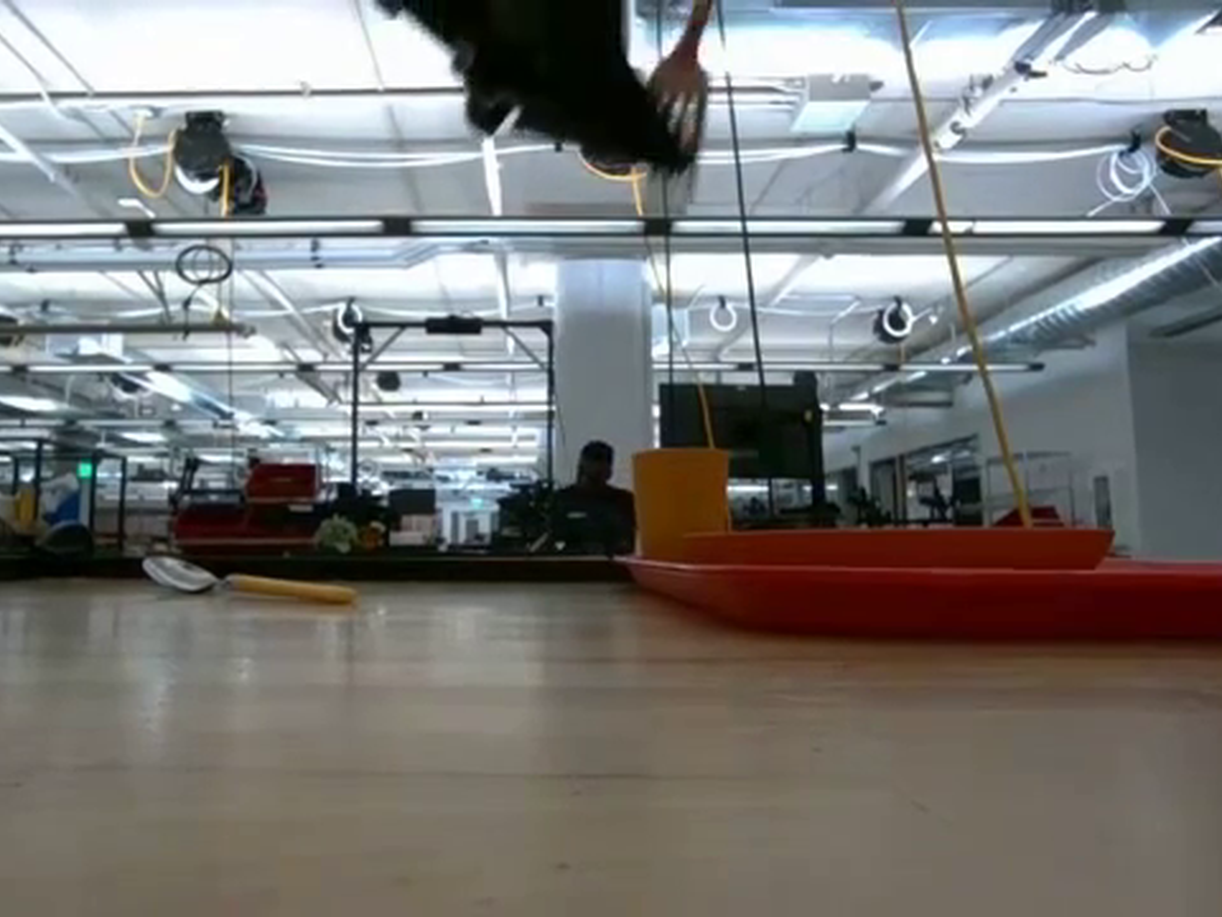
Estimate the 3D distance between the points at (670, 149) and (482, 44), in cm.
8.9
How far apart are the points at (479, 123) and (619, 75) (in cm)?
9.7
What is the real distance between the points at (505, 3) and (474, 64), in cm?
9.0
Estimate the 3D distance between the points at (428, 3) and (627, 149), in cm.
9.8
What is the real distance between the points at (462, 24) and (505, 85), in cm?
4.7
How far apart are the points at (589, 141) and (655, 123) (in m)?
0.030
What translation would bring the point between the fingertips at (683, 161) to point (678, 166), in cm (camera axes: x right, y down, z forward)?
-0.3, 0.4, -0.4
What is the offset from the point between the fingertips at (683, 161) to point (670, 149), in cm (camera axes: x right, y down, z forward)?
-0.7, -0.2, -0.8
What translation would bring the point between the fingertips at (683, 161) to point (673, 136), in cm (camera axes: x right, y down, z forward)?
-0.6, -0.7, -1.0
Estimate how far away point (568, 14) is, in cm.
31.4
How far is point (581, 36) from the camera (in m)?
0.315
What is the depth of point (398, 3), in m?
0.342
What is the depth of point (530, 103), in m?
0.332
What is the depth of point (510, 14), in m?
0.262
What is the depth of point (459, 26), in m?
0.322
